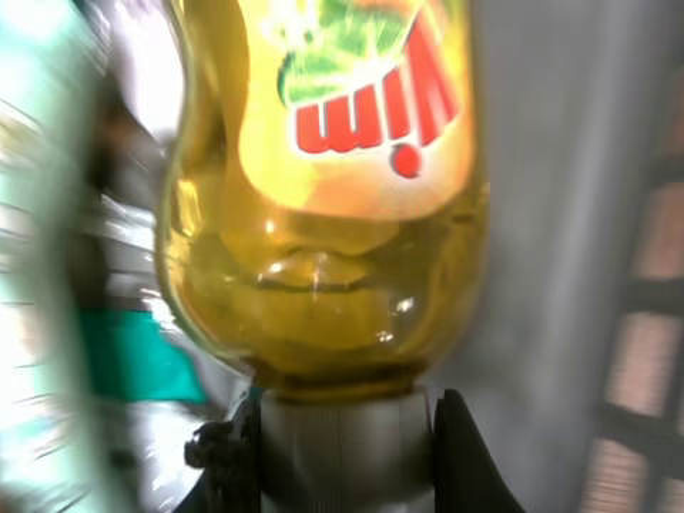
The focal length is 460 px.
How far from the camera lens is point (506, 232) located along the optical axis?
0.14 metres

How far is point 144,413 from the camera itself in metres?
0.12

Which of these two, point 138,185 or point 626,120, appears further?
point 626,120

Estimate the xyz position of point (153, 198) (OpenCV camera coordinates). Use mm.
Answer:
(-47, -14, 115)

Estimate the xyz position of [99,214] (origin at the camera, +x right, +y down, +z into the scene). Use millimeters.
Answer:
(-60, -10, 115)

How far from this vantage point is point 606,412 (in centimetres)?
12.6

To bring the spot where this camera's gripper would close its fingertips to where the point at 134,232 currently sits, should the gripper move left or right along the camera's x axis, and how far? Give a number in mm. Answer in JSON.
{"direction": "left", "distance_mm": 53}

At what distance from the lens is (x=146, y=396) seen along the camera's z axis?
0.12 m

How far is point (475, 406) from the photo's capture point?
14.0cm

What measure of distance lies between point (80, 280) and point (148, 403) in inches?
1.37

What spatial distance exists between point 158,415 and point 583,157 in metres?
0.14

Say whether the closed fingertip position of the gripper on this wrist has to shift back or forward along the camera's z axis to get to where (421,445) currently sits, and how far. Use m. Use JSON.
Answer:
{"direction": "back", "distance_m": 0.021}

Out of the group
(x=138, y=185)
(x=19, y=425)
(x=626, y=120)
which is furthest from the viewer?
(x=626, y=120)

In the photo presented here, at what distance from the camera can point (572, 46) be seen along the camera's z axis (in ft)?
0.47

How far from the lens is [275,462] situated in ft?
0.25

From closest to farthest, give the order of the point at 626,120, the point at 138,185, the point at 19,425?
the point at 19,425
the point at 138,185
the point at 626,120

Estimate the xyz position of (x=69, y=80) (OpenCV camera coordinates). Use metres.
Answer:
(-0.058, -0.037, 0.099)

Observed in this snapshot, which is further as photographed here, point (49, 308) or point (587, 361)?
point (587, 361)

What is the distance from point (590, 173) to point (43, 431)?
159 mm

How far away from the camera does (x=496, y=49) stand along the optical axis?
14.1cm

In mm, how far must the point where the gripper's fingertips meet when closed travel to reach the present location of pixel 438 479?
31

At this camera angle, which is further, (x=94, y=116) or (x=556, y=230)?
(x=556, y=230)

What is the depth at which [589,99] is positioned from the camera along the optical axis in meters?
0.14

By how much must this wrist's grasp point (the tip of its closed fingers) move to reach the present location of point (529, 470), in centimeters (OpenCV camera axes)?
(5.6, 3.2, 4.4)

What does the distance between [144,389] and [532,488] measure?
4.53 inches

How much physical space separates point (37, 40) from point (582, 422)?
0.16 metres
